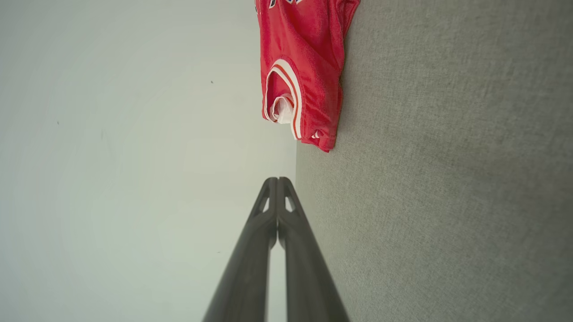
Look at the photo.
The distance between the lens and the surface at x=482, y=133 is 9.6 cm.
The real-world distance between the surface at x=253, y=137 and the surface at x=87, y=145 is approximately 44.0 cm.
The distance from the camera to the surface at x=87, y=145 comes out to 57.6 cm.
The depth of the surface at x=314, y=117 is 20.2 cm.
The surface at x=510, y=244 sits 9.2 cm from the camera.
In camera coordinates, the surface at x=424, y=34 has a depth of 11.9 cm.
The surface at x=424, y=34 and the surface at x=342, y=153 sit about 13.2 cm from each other.
